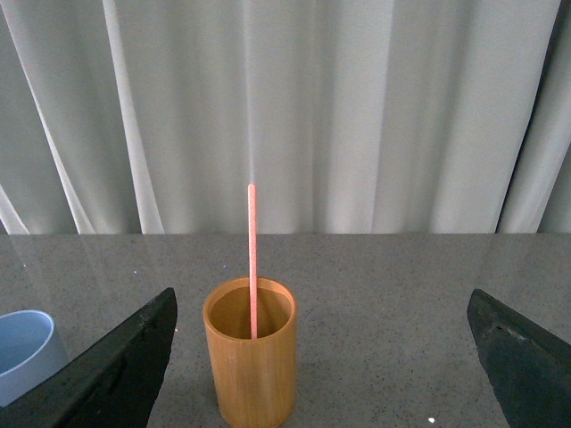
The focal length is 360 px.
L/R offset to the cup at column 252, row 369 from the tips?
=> Left by 35 millimeters.
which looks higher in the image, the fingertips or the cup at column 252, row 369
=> The fingertips.
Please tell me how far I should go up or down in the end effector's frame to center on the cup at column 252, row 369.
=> Down by 186 millimeters.
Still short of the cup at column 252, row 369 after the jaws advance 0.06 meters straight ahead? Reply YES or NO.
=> YES.
